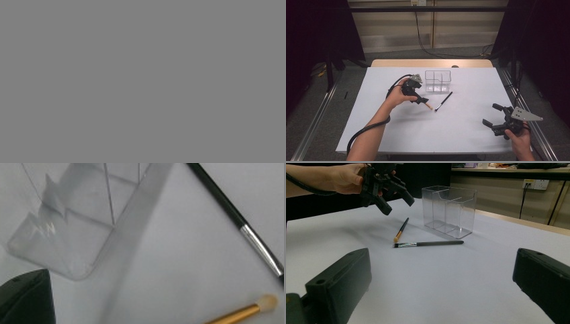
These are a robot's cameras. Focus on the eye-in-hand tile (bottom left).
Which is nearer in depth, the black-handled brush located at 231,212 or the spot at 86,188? The spot at 86,188
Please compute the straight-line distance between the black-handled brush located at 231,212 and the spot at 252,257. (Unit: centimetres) About 3.5 cm
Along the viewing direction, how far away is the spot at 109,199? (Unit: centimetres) About 15.0 cm
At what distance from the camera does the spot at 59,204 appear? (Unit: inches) About 4.0 in
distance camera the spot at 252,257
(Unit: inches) About 6.6 in
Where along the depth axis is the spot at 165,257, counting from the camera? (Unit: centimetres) About 16.6 cm
